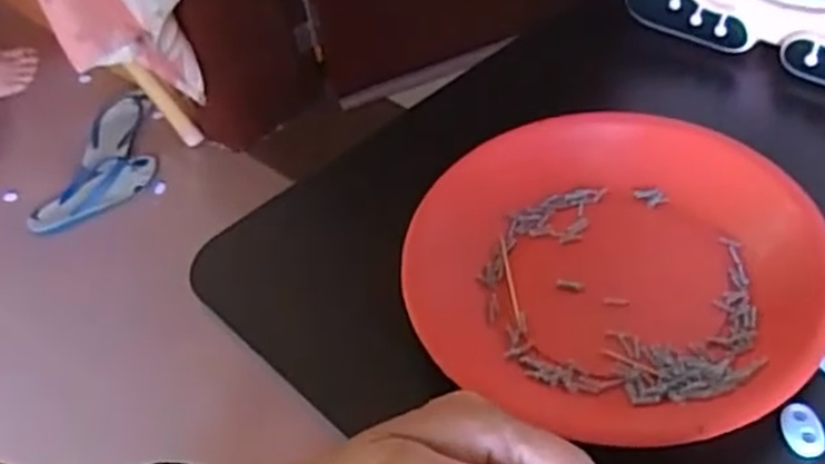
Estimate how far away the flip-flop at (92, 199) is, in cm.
158.5
